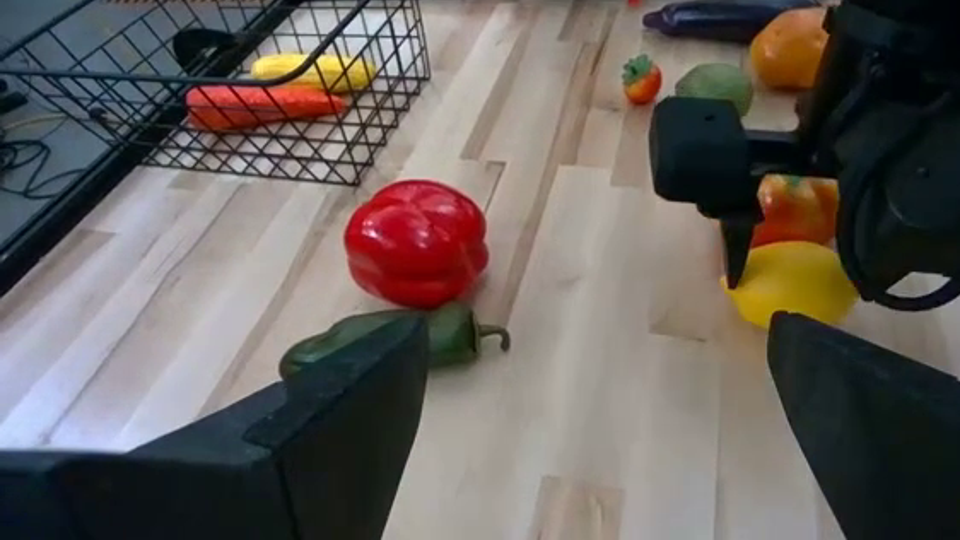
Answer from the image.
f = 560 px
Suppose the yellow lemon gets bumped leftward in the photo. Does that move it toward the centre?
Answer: yes
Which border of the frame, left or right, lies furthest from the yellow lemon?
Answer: left
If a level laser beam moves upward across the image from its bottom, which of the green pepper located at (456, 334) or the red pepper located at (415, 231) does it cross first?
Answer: the green pepper
